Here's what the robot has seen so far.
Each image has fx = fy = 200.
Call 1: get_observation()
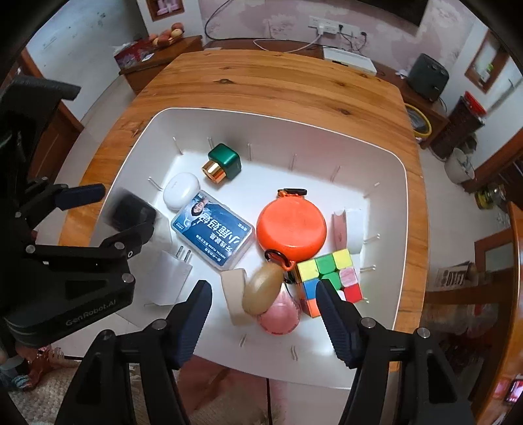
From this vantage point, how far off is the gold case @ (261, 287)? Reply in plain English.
The estimated depth of the gold case @ (261, 287) from the camera is 7.1in.
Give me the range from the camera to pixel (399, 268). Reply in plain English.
The z-distance from the camera to pixel (399, 268) is 6.0in.
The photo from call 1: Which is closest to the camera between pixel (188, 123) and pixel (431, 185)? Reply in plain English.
The nearer to the camera, of pixel (188, 123) and pixel (431, 185), is pixel (188, 123).
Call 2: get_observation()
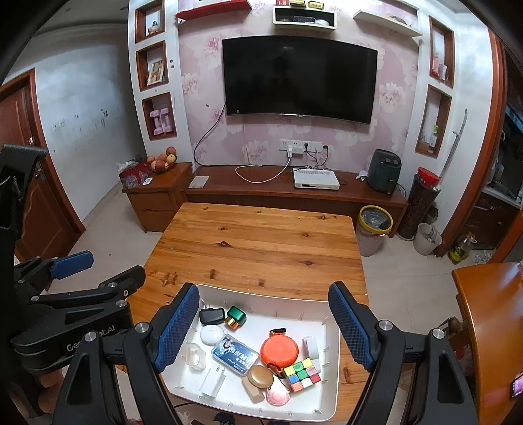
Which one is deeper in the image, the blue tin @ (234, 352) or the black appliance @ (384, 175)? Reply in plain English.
Between the black appliance @ (384, 175) and the blue tin @ (234, 352), the one lying at greater depth is the black appliance.
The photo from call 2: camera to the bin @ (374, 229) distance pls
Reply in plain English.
The z-distance from the camera to the bin @ (374, 229) is 45.8in.
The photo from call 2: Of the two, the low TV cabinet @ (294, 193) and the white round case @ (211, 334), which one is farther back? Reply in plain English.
Between the low TV cabinet @ (294, 193) and the white round case @ (211, 334), the more distant from the lens is the low TV cabinet.
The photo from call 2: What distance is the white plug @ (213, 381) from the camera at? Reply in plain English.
The white plug @ (213, 381) appears at a camera distance of 11.5in.
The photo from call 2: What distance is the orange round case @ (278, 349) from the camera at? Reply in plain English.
The distance between the camera and the orange round case @ (278, 349) comes out to 13.5in.
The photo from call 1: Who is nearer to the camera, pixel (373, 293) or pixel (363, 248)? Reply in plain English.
Of the two, pixel (373, 293) and pixel (363, 248), the one nearest the camera is pixel (373, 293).
